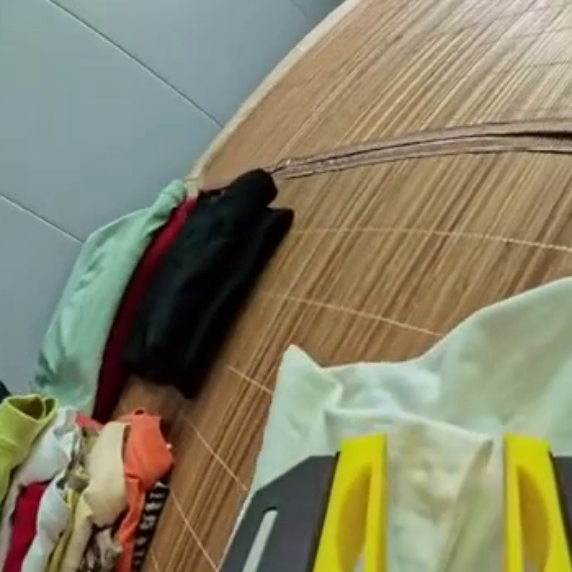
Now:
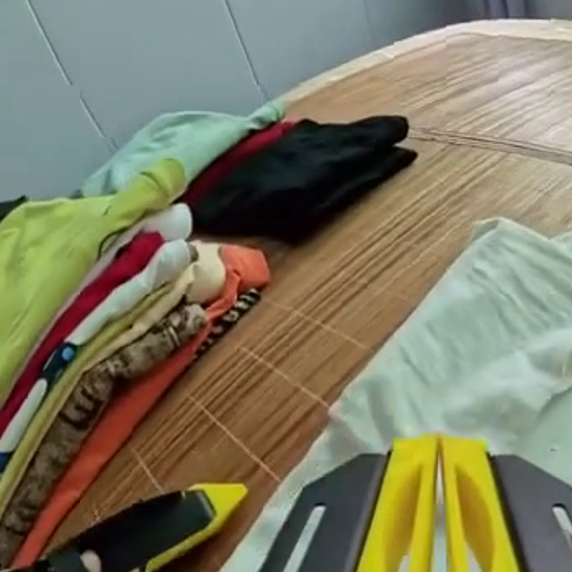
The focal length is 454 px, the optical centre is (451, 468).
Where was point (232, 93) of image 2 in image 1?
[184, 150]
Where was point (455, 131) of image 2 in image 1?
[343, 146]
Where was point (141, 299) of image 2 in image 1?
[49, 558]
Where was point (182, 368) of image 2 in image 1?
out of view
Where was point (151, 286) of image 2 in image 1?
[51, 542]
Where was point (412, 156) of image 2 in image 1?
[287, 217]
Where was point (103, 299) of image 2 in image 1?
out of view
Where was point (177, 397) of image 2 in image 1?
out of view
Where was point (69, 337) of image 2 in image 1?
out of view
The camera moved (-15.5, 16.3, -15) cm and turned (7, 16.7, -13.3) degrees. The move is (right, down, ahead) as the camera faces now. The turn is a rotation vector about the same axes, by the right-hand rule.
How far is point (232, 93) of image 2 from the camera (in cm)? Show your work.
Same point in image 1: (184, 150)
Lens distortion: too large to triangulate
Depth by eye ≈ 104.1 cm
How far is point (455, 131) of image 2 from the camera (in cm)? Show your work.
Same point in image 1: (343, 146)
Lens distortion: too large to triangulate
Depth by eye ≈ 53.5 cm
